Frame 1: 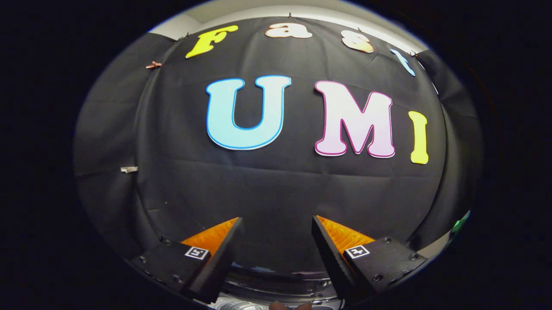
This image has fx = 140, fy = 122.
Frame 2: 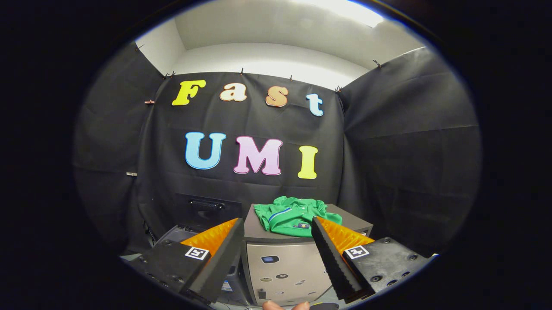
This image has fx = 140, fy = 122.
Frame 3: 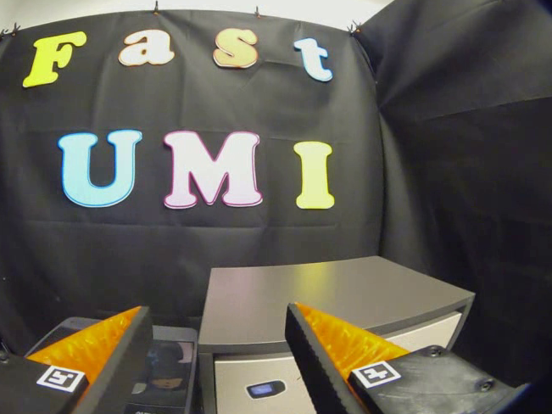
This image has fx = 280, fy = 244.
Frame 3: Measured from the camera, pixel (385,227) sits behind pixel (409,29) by 14 inches.
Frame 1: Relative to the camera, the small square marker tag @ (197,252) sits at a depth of 2 inches.
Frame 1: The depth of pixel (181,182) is 19 inches.
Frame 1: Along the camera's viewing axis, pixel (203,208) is 19 inches out.
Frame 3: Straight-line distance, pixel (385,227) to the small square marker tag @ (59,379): 45 inches.
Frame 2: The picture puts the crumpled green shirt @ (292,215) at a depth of 14 inches.
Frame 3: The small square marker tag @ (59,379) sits 2 inches from the camera.
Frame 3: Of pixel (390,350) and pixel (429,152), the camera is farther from pixel (429,152).
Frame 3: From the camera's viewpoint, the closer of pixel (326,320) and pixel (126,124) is pixel (326,320).
